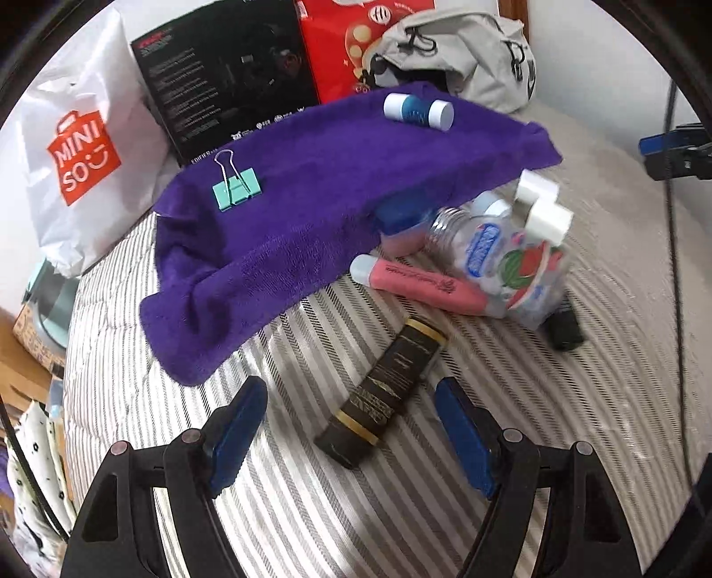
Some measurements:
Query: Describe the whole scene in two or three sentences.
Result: A purple cloth is spread on a striped, quilted surface, with a teal binder clip and a blue-and-white tube lying on it. In front of it are a pink tube with a white cap, a clear bottle with a blue label, some small white blocks and a dark box with gold bands. Behind are a white MINISO bag, a black box, a red package and a light grey bag.
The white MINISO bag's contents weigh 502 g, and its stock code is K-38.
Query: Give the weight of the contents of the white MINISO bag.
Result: 502 g
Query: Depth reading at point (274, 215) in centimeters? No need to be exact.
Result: 20 cm
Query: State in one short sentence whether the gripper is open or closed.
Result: The gripper is open.
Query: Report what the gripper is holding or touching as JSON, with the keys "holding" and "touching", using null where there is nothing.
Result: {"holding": null, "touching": null}
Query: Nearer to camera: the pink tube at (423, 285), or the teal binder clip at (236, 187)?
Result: The pink tube
